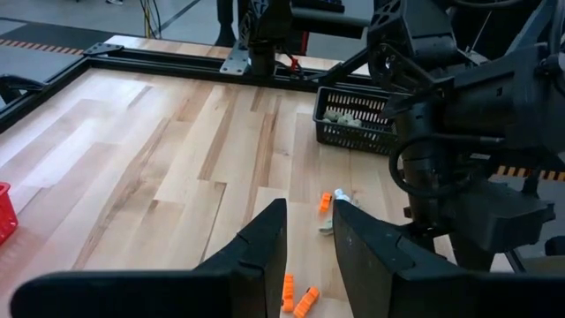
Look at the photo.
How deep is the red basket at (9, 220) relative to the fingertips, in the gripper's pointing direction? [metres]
0.169 m
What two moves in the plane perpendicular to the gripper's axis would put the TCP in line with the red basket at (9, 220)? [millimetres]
left 309 mm / down 109 mm
